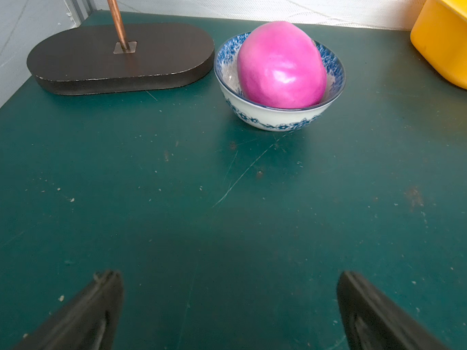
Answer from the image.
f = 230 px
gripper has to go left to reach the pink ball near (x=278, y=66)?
No
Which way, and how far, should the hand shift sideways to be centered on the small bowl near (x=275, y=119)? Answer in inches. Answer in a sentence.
In the left-right direction, the small bowl near (x=275, y=119) is displaced from the claw by 1.4 inches right.
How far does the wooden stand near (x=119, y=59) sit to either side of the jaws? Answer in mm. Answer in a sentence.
The side offset from the fingertips to the wooden stand near (x=119, y=59) works out to 129 millimetres left.
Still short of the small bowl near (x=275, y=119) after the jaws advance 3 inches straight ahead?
Yes
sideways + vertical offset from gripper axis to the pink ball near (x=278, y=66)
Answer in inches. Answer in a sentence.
To center the pink ball near (x=278, y=66) on the tool axis, the gripper moves 1.4 inches right and 2.6 inches up.
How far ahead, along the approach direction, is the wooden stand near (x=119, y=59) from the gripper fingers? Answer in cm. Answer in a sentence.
The gripper's remaining advance to be level with the wooden stand near (x=119, y=59) is 22.2 centimetres.
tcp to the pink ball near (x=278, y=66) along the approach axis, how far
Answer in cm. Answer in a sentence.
Projected onto the approach axis, the distance from the fingertips to the pink ball near (x=278, y=66) comes to 12.0 centimetres.
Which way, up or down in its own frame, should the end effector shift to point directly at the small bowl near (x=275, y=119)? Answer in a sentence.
For pointing at the small bowl near (x=275, y=119), the required vertical shift in the gripper's frame is up.
